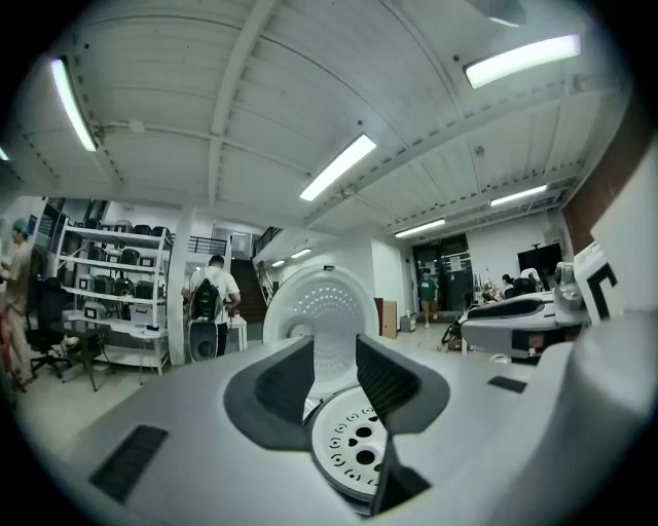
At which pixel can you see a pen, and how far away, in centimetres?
I can't answer that: there isn't a pen in the photo.
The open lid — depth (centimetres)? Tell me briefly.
The open lid sits about 31 centimetres away.
